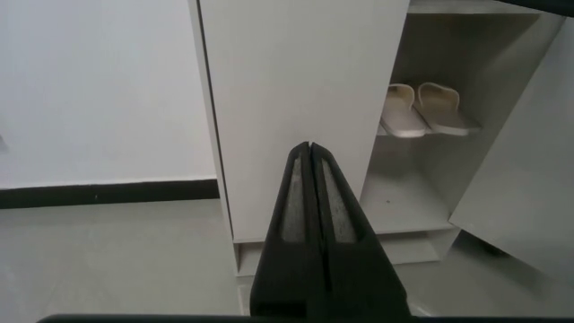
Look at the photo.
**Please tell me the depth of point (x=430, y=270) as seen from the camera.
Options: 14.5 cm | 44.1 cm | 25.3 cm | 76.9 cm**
76.9 cm

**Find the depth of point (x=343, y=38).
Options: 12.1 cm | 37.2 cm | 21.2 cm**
37.2 cm

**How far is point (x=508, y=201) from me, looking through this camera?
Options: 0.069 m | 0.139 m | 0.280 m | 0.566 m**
0.566 m

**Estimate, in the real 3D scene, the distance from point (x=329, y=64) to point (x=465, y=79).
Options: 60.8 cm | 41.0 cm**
41.0 cm

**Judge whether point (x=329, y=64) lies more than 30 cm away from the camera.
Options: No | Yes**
Yes

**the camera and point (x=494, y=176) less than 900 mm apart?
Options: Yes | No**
Yes

